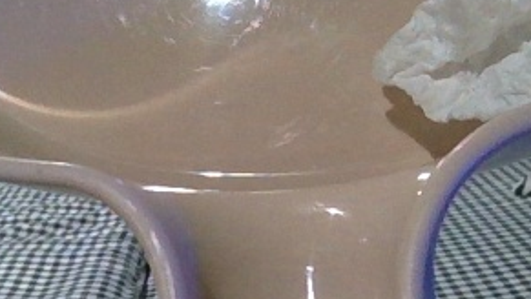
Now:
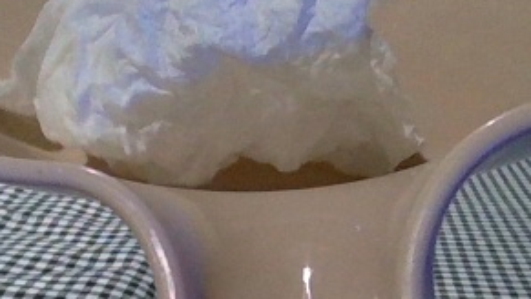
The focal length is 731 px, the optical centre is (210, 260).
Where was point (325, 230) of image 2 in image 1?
moved
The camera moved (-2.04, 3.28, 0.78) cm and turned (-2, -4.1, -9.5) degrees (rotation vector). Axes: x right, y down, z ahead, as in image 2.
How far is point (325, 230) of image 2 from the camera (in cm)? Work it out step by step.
Same point in image 1: it moved, so can't triangulate
Estimated depth ~ 9.3 cm
